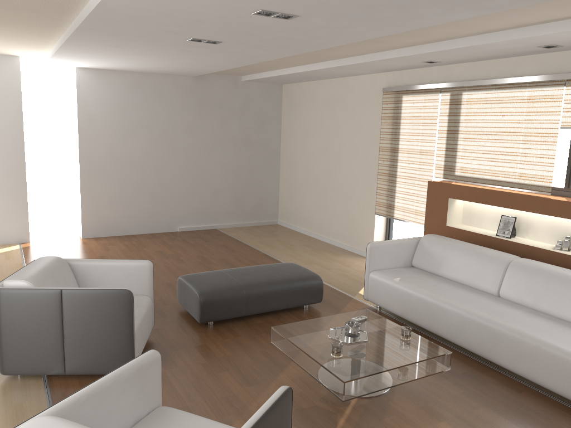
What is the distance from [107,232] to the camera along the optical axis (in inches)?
301

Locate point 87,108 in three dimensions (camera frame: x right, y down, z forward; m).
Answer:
(-2.90, -1.54, 7.22)

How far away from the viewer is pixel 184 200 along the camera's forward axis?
26.9 feet

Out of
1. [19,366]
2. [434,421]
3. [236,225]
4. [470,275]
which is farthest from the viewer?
[236,225]

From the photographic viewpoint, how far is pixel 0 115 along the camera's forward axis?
22.0 ft

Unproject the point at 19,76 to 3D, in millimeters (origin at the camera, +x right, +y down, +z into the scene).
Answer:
(-3620, -1873, 6738)

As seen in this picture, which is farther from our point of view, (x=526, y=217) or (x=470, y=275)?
(x=526, y=217)

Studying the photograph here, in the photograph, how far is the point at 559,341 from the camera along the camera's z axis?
11.0ft

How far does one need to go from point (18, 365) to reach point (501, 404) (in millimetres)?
3220

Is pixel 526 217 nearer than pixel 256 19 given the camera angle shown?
No

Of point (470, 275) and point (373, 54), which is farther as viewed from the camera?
point (373, 54)

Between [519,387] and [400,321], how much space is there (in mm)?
1293

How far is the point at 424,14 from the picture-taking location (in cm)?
323

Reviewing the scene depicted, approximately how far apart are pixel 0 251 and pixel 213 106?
150 inches

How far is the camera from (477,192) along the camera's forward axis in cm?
518

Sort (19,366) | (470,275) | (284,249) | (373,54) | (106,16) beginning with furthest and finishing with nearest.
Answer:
(284,249) > (373,54) > (470,275) > (106,16) > (19,366)

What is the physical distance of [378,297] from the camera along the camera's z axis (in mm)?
4806

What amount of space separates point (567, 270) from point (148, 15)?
3756mm

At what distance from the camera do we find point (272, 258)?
6.73 meters

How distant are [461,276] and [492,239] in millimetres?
710

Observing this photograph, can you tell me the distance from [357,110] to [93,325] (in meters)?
4.86

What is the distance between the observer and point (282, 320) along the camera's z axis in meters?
4.57

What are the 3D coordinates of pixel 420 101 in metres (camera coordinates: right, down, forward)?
(1.61, -1.34, 5.90)
